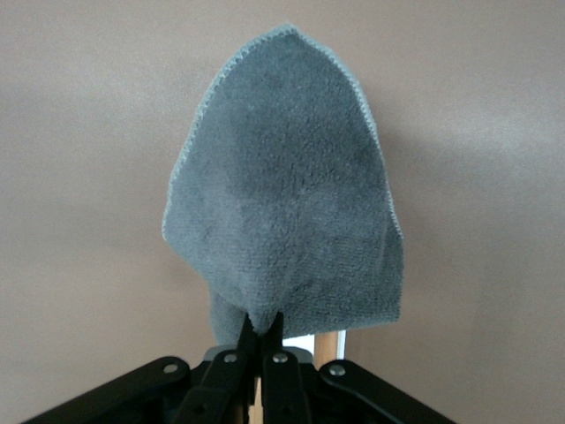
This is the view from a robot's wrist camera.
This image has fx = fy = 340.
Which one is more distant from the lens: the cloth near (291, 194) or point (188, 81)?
point (188, 81)
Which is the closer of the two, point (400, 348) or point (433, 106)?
point (433, 106)
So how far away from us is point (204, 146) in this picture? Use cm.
14.9
